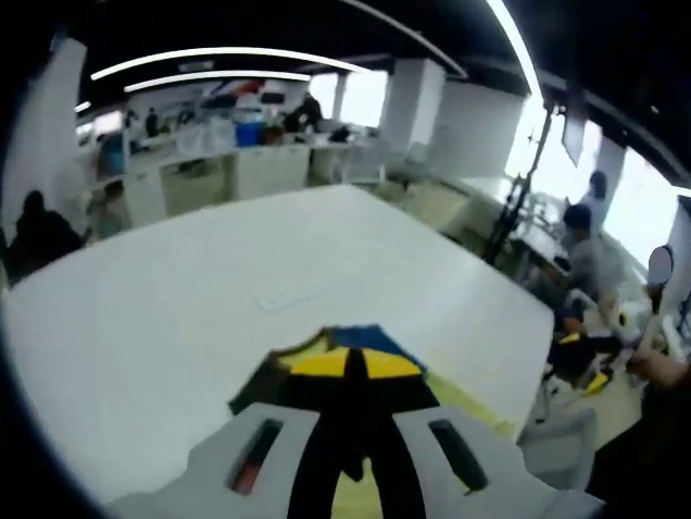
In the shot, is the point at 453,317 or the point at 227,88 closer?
the point at 453,317

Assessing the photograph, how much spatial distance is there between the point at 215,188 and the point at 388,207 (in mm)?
2924

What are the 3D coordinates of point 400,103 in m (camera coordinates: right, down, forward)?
(1.000, -2.889, 3.515)

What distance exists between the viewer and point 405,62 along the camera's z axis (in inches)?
119.24

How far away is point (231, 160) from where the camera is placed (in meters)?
2.02

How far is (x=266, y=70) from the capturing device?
4.19 meters

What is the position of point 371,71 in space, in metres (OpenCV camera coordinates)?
(0.534, -4.223, 3.914)

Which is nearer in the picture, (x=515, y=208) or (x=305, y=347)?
(x=305, y=347)

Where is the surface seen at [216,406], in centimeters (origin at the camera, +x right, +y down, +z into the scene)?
(-21.4, 24.2, 28.0)

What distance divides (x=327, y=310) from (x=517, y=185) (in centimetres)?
206.0

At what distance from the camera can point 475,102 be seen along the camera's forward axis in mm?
3266

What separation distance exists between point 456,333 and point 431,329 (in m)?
0.07

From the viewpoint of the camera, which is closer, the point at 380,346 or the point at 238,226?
the point at 380,346

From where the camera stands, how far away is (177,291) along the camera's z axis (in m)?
0.46

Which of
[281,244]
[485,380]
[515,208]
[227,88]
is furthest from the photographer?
[227,88]

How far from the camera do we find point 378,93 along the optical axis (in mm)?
4066

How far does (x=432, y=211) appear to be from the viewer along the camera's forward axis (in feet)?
10.51

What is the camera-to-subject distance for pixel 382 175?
242.1 centimetres

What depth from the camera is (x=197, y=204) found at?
98.07 inches

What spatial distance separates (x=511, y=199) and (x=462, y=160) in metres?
3.16

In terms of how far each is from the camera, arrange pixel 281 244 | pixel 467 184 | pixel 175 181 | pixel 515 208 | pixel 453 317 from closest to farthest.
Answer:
pixel 453 317 < pixel 281 244 < pixel 515 208 < pixel 467 184 < pixel 175 181

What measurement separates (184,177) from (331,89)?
4.04 m

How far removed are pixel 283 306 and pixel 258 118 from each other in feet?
18.72
